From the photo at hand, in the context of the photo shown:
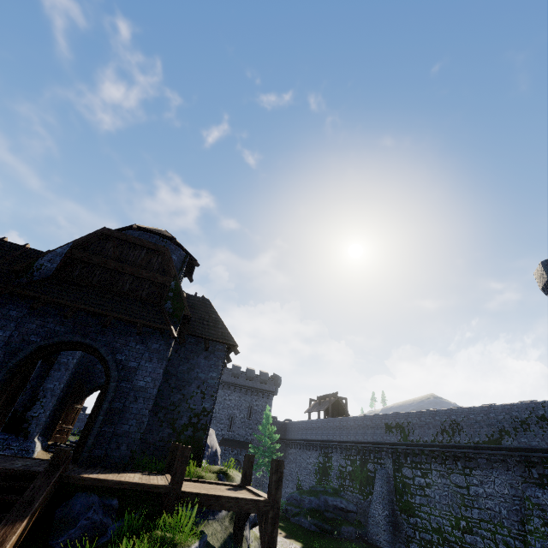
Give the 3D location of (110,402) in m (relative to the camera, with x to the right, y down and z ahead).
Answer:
(-5.87, 4.58, 9.81)

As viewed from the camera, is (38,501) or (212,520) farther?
(212,520)

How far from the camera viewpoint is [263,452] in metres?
35.1

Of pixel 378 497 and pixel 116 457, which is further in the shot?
pixel 378 497

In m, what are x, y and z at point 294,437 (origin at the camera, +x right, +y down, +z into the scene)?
(3.22, 26.22, 43.81)

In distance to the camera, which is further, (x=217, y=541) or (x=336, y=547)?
(x=336, y=547)

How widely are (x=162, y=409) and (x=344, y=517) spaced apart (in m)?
24.1

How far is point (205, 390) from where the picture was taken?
1411 cm

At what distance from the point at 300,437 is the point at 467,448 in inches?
1074

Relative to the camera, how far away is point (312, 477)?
37094 mm

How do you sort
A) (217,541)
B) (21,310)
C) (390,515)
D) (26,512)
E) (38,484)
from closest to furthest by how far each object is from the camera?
(26,512) < (38,484) < (217,541) < (21,310) < (390,515)

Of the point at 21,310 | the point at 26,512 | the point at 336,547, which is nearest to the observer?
the point at 26,512

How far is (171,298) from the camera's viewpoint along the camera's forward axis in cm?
1259

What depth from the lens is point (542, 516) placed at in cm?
1506

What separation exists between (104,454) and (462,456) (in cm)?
2402

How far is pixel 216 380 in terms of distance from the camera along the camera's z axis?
1453cm

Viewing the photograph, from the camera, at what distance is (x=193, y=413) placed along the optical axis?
44.1ft

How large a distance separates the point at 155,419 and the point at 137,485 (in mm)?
5971

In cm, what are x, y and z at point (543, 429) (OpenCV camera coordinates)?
(1623, 937, 1652)

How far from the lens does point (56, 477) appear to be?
21.4 ft

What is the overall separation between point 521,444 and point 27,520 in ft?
79.9

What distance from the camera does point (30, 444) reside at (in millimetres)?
14398

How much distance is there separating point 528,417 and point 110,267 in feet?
84.3
